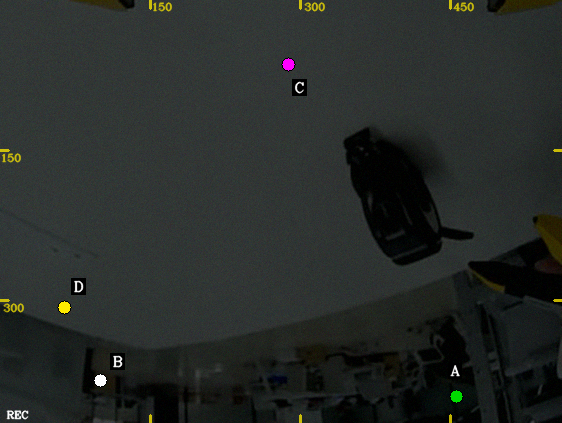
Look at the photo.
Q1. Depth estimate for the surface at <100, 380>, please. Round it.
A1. 489 cm

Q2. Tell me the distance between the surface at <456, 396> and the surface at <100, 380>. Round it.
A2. 567 cm

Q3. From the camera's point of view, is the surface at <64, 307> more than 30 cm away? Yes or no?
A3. yes

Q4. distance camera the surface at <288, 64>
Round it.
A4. 22 cm

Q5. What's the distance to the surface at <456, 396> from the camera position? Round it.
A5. 484 cm

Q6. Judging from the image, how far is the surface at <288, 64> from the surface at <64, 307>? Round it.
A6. 67 cm

